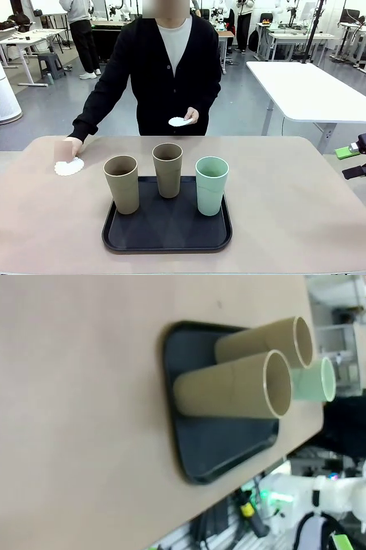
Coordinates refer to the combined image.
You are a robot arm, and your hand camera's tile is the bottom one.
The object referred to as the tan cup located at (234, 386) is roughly seventeen centimetres long.
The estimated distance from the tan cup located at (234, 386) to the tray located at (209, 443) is seventeen centimetres.
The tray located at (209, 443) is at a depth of fifty-one centimetres.
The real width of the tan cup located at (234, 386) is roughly eight centimetres.
